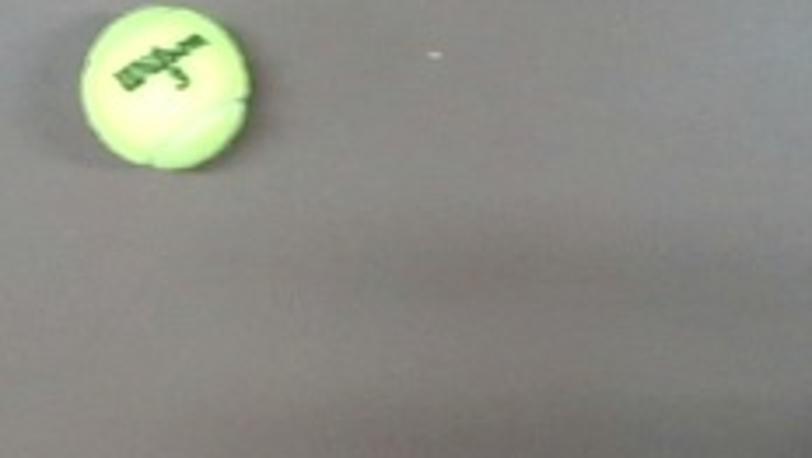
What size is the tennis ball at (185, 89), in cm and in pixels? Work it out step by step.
Actual size ≈ 7.0 cm
Edge pixels: (82, 89), (250, 89)
Size in the image = 250 − 82 = 168 px
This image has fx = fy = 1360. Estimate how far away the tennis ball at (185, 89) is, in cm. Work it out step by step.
Depth = focal length × actual size ÷ size in the image = 1360 × 7.0 ÷ 168 = 56.7 cm
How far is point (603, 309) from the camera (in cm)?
64.1
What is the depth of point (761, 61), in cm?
63.1
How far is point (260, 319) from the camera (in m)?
0.631
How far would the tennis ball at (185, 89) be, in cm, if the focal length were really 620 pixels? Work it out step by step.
Depth = focal length × actual size ÷ size in the image = 620 × 7.0 ÷ 168 = 25.8 cm
